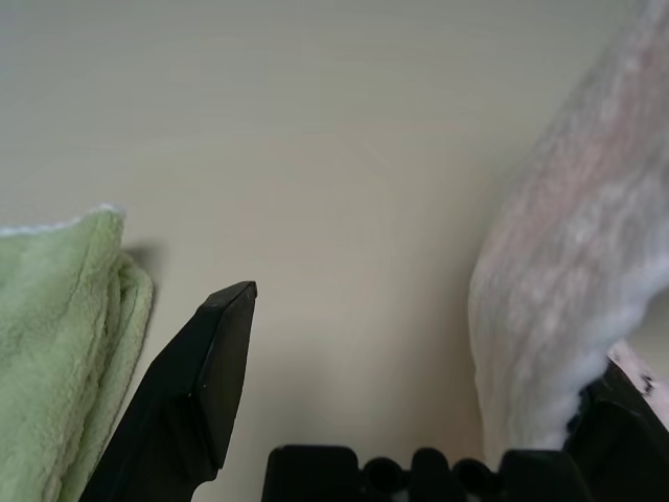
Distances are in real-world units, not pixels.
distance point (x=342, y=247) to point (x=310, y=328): 7 cm
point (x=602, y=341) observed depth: 8 cm
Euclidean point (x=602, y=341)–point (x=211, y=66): 48 cm
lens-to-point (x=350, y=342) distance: 24 cm
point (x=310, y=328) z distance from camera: 24 cm
